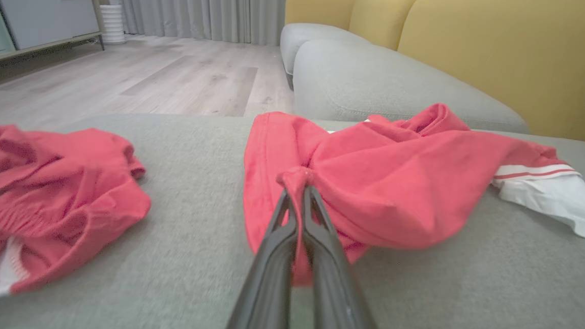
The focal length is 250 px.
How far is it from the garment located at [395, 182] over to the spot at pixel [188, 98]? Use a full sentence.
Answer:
As the crow flies, the garment located at [395, 182] to the spot at pixel [188, 98] is 1499 millimetres.
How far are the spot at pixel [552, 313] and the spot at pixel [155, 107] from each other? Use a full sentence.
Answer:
The spot at pixel [552, 313] and the spot at pixel [155, 107] sit about 1523 millimetres from each other.
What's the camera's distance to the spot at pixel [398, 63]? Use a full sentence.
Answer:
In camera coordinates, the spot at pixel [398, 63] has a depth of 916 millimetres.
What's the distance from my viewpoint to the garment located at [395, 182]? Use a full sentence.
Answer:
Looking through the camera, the garment located at [395, 182] is about 167 millimetres away.
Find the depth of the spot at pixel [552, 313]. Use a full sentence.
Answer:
The spot at pixel [552, 313] appears at a camera distance of 142 millimetres.
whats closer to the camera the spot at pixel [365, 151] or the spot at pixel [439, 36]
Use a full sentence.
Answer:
From the camera's viewpoint, the closer of the spot at pixel [365, 151] and the spot at pixel [439, 36] is the spot at pixel [365, 151].
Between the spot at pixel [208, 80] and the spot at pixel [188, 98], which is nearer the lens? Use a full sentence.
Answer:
Of the spot at pixel [188, 98] and the spot at pixel [208, 80], the camera is closer to the spot at pixel [188, 98].
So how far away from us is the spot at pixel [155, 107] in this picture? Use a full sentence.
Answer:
The range from the camera to the spot at pixel [155, 107] is 1321 millimetres.
